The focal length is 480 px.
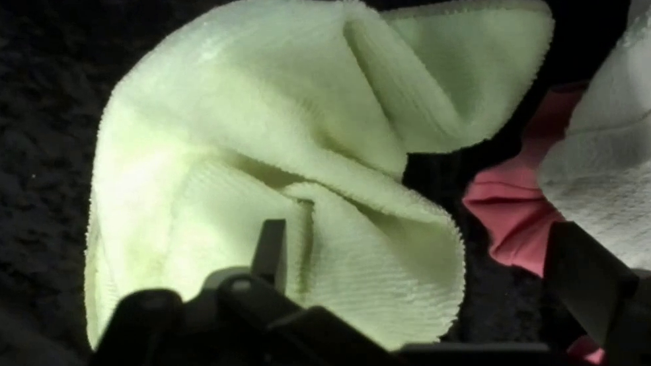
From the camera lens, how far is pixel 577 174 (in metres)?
0.163

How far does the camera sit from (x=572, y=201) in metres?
0.169

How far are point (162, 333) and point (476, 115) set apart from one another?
0.118 meters

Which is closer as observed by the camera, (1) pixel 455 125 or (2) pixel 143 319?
(2) pixel 143 319

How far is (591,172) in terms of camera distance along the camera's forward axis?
0.524 ft

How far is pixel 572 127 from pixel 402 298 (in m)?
0.082

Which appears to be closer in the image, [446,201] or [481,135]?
[481,135]

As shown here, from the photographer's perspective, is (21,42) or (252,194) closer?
(252,194)

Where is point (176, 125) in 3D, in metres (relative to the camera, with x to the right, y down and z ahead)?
(-0.049, -0.019, 0.159)

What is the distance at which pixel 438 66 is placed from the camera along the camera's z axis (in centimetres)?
15.9

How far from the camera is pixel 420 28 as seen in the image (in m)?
0.156

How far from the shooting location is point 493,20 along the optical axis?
0.154 m

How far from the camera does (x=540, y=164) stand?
0.175 m

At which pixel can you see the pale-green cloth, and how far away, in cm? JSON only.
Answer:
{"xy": [299, 141], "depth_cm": 15.6}

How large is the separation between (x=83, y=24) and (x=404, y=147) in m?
0.137

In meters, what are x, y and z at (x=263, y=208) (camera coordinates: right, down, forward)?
(-0.020, 0.008, 0.160)

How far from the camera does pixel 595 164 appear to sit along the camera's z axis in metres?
0.159

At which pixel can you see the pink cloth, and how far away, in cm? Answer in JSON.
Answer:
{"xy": [519, 212], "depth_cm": 20.0}

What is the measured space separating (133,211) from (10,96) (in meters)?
0.089
